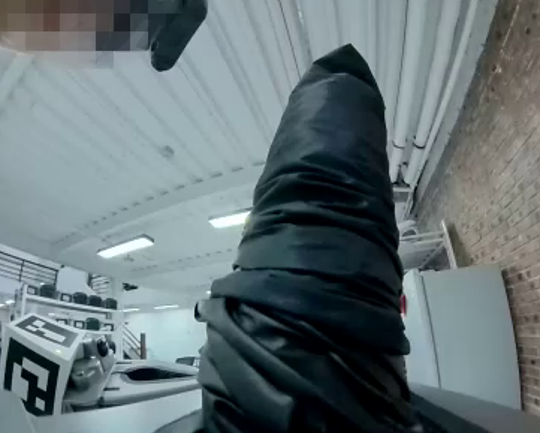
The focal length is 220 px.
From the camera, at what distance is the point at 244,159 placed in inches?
92.73

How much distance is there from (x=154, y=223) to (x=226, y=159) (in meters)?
1.636

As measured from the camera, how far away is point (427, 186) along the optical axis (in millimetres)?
1988

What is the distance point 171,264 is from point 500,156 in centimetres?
482.7

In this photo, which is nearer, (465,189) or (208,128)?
(465,189)

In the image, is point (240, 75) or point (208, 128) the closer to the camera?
point (240, 75)

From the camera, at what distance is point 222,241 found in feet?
12.618

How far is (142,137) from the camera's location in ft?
6.723

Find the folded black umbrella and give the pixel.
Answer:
(322,264)

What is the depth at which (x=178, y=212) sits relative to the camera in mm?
2702

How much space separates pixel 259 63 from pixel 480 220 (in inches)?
73.71

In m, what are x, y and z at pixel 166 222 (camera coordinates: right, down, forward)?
(-1.471, 0.047, 3.239)

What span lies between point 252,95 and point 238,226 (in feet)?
6.693

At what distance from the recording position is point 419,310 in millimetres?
891

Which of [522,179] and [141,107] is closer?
[522,179]

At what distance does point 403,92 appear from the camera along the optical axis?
3.939ft

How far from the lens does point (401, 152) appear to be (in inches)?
62.31

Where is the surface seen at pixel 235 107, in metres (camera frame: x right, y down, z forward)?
(-0.299, -0.894, 1.871)
